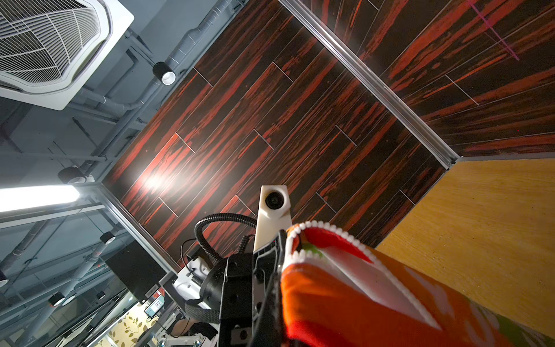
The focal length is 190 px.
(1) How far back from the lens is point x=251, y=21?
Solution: 76.4 cm
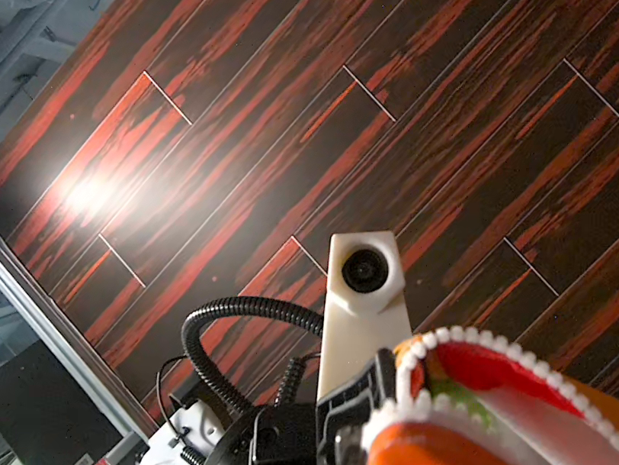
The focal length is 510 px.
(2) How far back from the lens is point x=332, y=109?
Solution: 76.0 cm
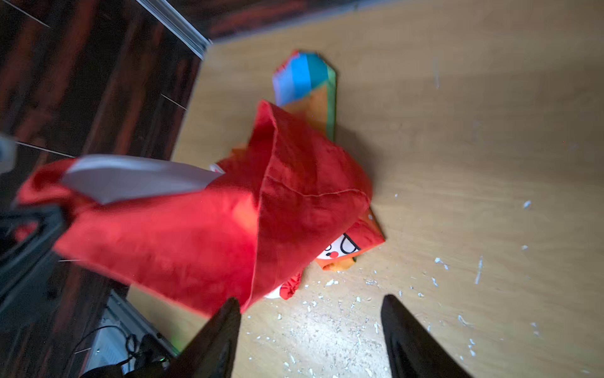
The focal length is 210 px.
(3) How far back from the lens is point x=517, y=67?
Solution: 27.3 cm
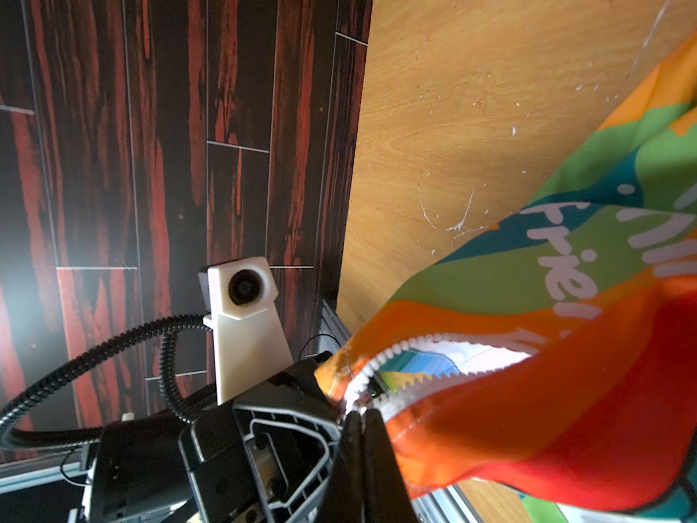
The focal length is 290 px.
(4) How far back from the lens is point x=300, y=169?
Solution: 62.5 cm
